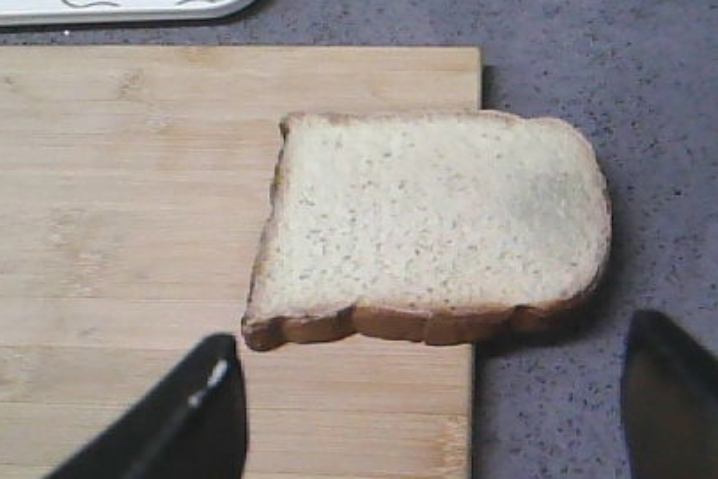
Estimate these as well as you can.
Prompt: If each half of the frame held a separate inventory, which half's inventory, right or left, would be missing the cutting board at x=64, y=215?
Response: Right

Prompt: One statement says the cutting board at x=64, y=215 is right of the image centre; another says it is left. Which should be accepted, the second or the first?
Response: The second

